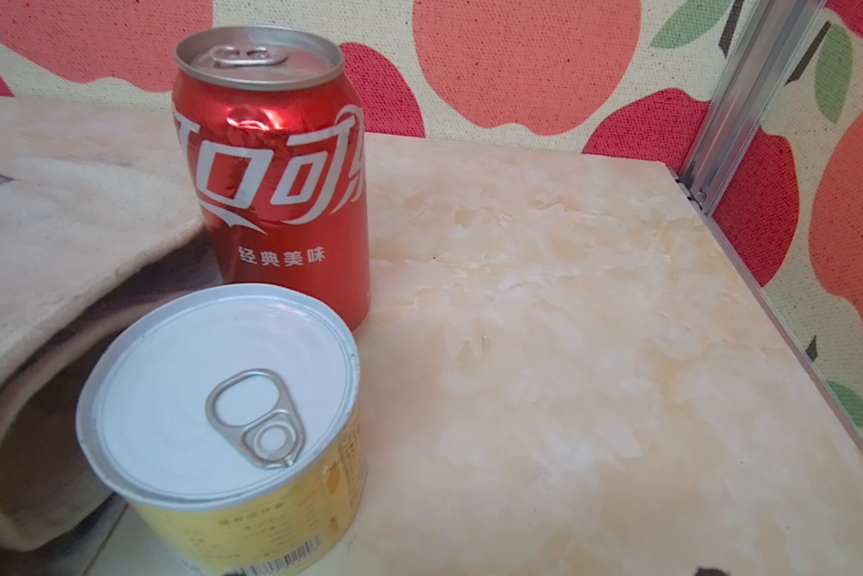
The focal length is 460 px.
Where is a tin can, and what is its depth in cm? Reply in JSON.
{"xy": [265, 99], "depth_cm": 15.0}
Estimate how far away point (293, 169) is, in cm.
16.2
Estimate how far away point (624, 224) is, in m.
0.353
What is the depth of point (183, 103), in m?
0.153
